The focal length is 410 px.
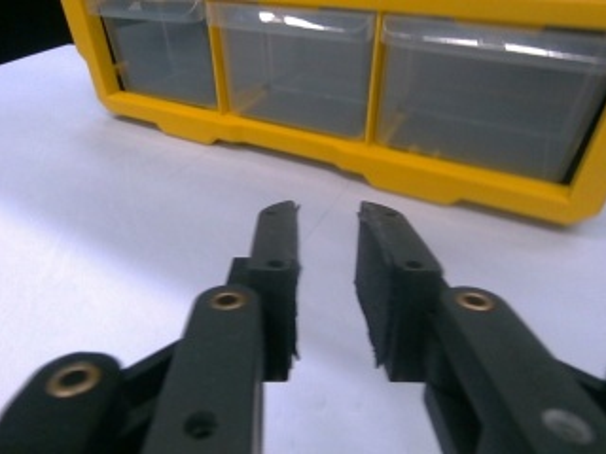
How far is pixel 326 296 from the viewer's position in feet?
0.672

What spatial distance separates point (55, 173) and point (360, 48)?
0.237m

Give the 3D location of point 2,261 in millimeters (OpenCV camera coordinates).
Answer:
(-170, 20, 227)

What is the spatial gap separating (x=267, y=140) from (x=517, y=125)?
16.3 cm

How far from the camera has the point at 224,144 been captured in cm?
33.2

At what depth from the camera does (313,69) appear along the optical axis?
26.5cm

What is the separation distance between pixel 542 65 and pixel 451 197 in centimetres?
8.5

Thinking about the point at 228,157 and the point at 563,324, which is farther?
the point at 228,157

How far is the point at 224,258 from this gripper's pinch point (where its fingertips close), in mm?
126

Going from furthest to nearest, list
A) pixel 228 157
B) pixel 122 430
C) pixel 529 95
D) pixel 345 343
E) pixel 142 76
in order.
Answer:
pixel 142 76
pixel 228 157
pixel 529 95
pixel 345 343
pixel 122 430

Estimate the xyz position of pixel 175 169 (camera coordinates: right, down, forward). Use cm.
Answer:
(-9.5, -4.3, 30.4)

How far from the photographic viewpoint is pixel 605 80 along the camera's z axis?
197 mm

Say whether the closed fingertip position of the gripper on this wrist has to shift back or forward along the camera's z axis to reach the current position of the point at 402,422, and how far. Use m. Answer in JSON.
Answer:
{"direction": "forward", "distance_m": 0.043}

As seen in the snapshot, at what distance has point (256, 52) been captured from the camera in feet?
0.913

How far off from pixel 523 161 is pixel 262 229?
0.198 m

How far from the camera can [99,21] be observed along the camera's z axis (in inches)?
12.98

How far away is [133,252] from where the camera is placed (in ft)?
0.764

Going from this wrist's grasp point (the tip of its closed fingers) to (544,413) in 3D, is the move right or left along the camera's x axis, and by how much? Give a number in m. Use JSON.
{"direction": "right", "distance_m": 0.023}

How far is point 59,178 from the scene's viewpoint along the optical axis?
0.296 metres

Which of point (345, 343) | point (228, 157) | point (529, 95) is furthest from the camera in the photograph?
point (228, 157)

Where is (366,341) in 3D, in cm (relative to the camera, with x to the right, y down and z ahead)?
(2.8, 5.1, 18.4)

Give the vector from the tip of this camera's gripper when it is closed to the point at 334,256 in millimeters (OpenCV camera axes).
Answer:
(11, 8, 115)

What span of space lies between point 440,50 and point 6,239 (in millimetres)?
272

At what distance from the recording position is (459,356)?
0.216ft

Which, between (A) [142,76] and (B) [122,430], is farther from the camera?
(A) [142,76]

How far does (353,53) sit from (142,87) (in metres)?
0.200
